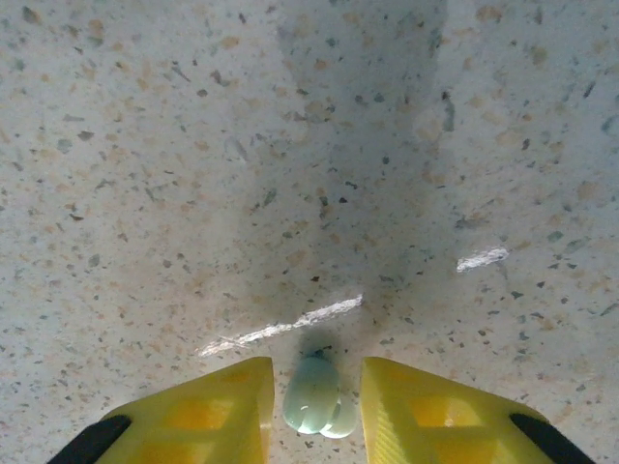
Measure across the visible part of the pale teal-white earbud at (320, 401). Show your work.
Physical span ≈ 1.8 cm
Endpoints: (320, 358), (320, 432)
Apparent span = 432 - 358 = 74 px
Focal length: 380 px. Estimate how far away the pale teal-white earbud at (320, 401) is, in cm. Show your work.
Depth = focal length · physical span / apparent span = 380 · 1.8 / 74 = 9.2 cm
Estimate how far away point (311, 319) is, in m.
0.101
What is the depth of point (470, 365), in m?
0.102
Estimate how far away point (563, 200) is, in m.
0.080
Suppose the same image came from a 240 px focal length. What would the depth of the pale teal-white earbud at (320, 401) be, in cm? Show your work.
Depth = focal length · physical span / apparent span = 240 · 1.8 / 74 = 5.8 cm
